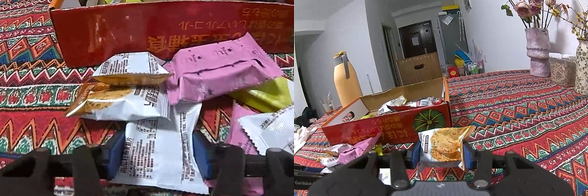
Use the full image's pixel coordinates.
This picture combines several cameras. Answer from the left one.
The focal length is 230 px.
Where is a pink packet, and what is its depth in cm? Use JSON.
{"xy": [218, 71], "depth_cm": 17.8}
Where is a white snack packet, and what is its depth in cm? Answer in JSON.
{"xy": [160, 150], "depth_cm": 14.7}
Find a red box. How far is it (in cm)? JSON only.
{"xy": [190, 28], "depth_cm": 21.3}
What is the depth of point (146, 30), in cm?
20.9
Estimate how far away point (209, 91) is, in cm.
17.6
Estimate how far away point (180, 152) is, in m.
0.146
